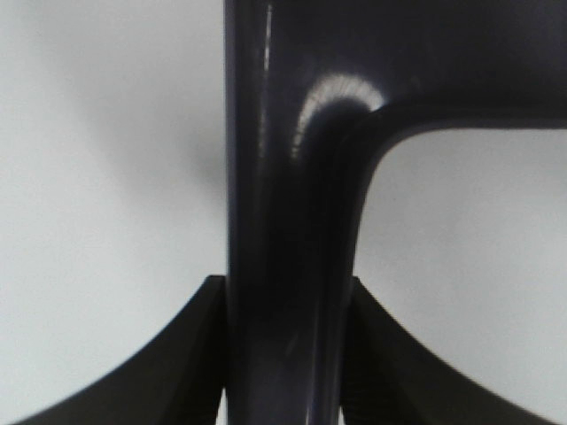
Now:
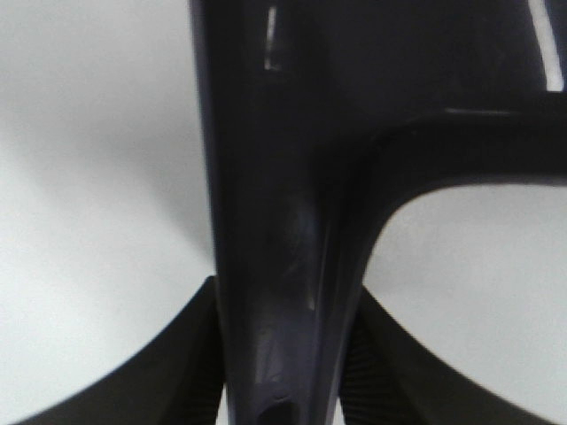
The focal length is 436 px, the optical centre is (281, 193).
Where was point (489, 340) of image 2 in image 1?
[551, 279]
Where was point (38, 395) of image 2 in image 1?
[104, 341]
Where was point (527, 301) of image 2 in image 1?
out of view
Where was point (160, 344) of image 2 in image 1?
on the gripper
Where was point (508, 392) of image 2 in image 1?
[563, 344]
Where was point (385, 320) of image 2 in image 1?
on the gripper
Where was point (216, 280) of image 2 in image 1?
on the gripper
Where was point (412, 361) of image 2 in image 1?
on the gripper
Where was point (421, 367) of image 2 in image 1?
on the gripper
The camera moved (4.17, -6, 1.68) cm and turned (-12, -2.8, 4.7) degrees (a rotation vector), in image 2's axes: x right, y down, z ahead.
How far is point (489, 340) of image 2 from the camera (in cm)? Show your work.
In image 1: (551, 279)
Lens distortion: small
Without the rotation = (551, 279) rotated by (12, 2.8, -4.7) degrees = (580, 164)
Shift in y = 164 − 340 = -176 px
Pixels from centre = 164 − 193 = -29 px
Depth = (focal length × move down − pixels from centre × move ahead) ÷ shift = (436 × (-6) − (-29) × 1.68) ÷ (-176) = (-2616 − (-48.72)) ÷ (-176) = -2567.28 ÷ (-176) = 14.6 cm
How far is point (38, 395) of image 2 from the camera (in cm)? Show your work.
In image 1: (104, 341)
Lens distortion: small
Without the rotation = (104, 341) rotated by (12, 2.8, -4.7) degrees = (145, 255)
Shift in y = 255 − 395 = -140 px
Pixels from centre = 255 − 193 = 62 px
Depth = (focal length × move down − pixels from centre × move ahead) ÷ shift = (436 × (-6) − 62 × 1.68) ÷ (-140) = (-2616 − 104.16) ÷ (-140) = -2720.16 ÷ (-140) = 19.4 cm
